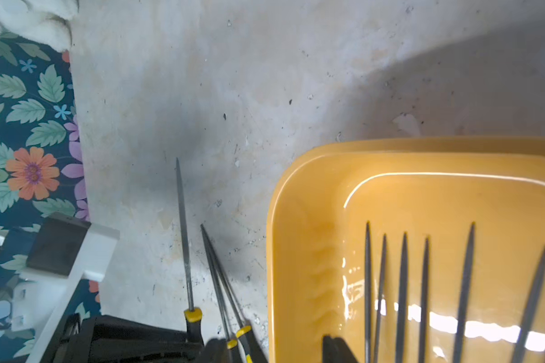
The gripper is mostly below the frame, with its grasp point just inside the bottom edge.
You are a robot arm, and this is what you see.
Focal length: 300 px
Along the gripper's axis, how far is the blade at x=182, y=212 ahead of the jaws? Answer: approximately 0.25 meters
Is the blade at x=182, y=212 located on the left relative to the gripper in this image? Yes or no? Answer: yes
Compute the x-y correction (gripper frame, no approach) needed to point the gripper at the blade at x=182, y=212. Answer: 0.10 meters left, 0.11 meters down
